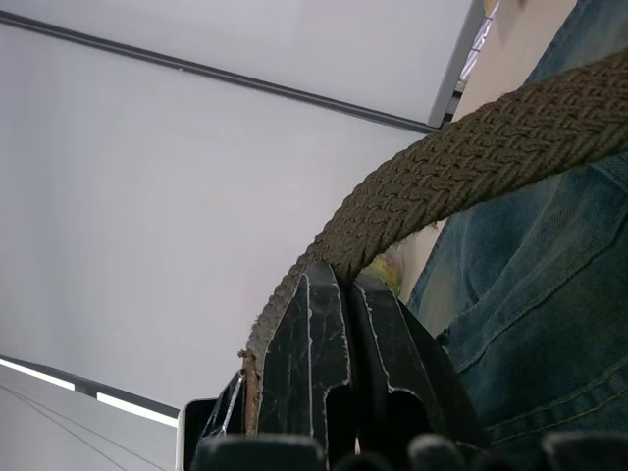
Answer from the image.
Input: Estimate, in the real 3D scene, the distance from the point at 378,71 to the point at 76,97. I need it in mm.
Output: 700 millimetres
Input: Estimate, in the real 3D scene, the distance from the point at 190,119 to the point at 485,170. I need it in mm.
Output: 924 millimetres
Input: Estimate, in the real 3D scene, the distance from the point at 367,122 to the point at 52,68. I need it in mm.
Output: 727 millimetres
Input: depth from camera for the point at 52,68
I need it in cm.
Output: 86.7 centimetres
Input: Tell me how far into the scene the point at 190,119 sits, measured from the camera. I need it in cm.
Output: 89.9 centimetres
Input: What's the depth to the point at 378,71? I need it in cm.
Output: 75.8 centimetres
